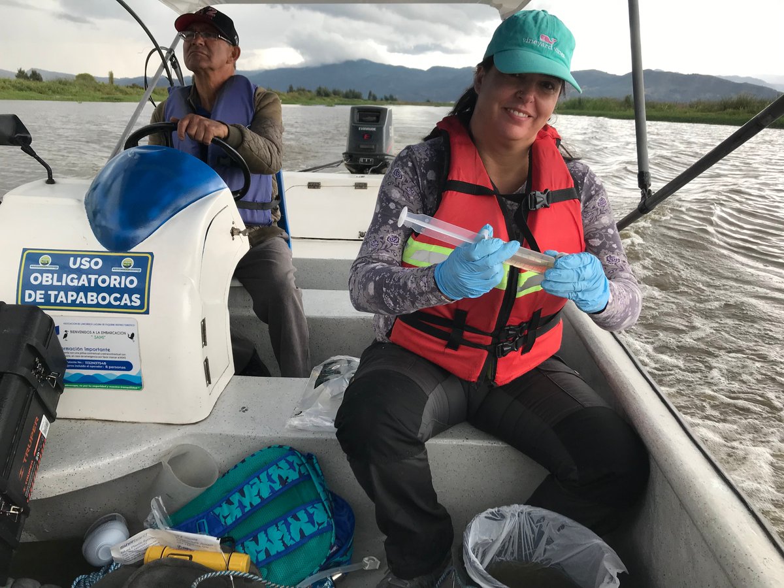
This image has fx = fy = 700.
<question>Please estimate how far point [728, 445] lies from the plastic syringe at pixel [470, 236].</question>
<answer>roughly 215.3 centimetres</answer>
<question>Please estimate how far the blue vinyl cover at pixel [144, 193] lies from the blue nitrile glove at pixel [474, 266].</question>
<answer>roughly 70.8 centimetres</answer>
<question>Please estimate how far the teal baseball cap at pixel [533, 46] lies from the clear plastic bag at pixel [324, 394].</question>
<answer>roughly 84.4 centimetres</answer>
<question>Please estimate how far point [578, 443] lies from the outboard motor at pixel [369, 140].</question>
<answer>roughly 283.7 centimetres</answer>
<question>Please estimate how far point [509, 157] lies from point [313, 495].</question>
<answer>roughly 81.6 centimetres</answer>
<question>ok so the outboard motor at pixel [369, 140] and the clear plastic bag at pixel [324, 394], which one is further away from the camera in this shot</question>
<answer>the outboard motor</answer>
